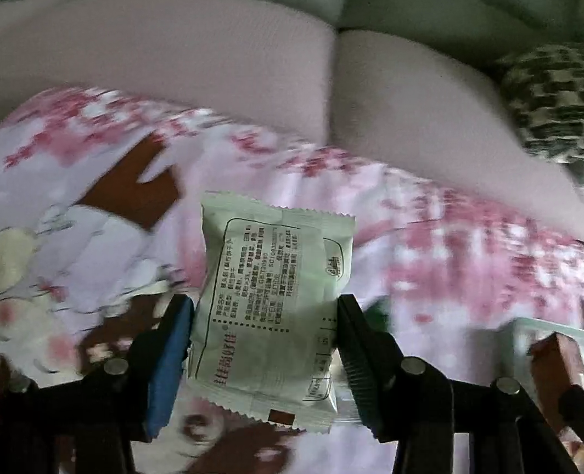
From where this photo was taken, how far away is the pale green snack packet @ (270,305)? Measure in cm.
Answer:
11.3 cm
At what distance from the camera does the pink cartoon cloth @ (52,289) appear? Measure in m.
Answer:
0.201 m
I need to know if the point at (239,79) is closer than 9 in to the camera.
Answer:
no
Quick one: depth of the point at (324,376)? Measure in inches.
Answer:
4.2 in
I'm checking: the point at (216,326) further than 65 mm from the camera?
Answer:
yes
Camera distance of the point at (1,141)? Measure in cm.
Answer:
25.7 cm
